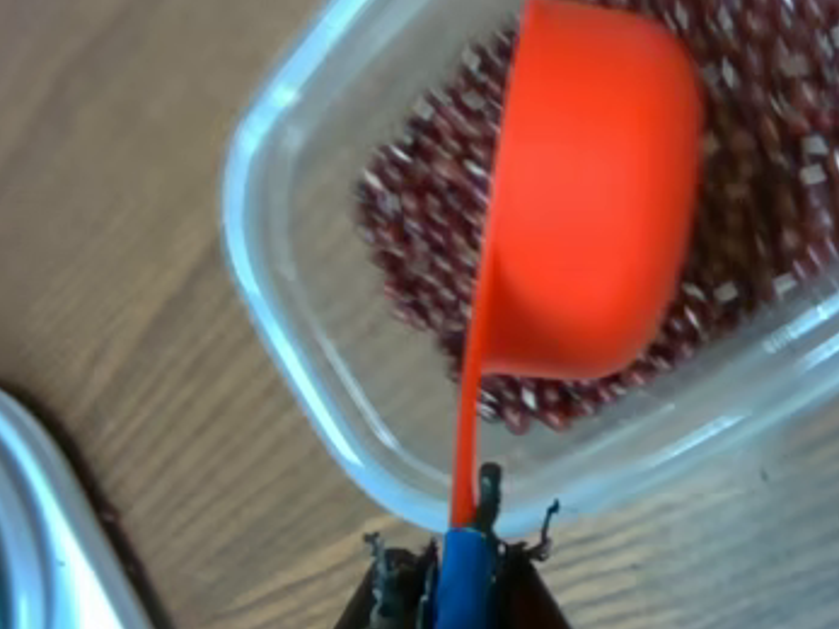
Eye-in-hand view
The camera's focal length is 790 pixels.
Camera frame question: should the TCP go up or down to point at the orange scoop seen at [591, 189]? up
Along the direction of approach, how far does the orange scoop seen at [591, 189] lie ahead of the tips in centimeters? 5.5 cm
State the lateral offset of the orange scoop seen at [591, 189] with respect to the gripper tips. Use centimeters. right 1.9 cm
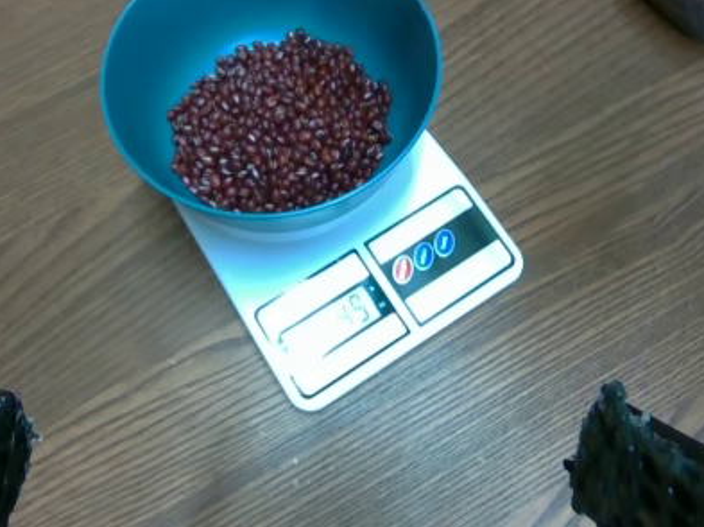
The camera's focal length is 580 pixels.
Camera frame question: should the TCP go up or down to point at the bowl seen at [145, 47]? up
Along the direction of approach, how far does the scale seen at [463, 275] lie ahead of the tips in centimeters? 20.9 cm
State the lateral offset of the scale seen at [463, 275] with respect to the gripper tips. Use centimeters. right 8.5 cm
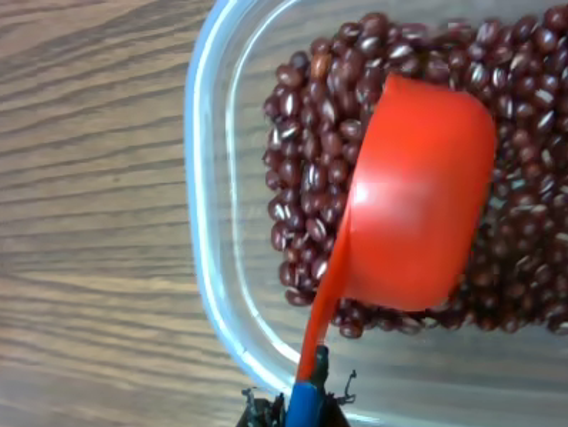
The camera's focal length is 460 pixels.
Camera frame question: should the TCP go up or down to point at the glossy red scoop seen at [418, 193]? up
Along the direction of approach, how far does the glossy red scoop seen at [418, 193] lie ahead of the tips in centimeters? 2.6 cm
State the lateral offset of the glossy red scoop seen at [418, 193] with respect to the gripper tips. Use centimeters. right 2.4 cm
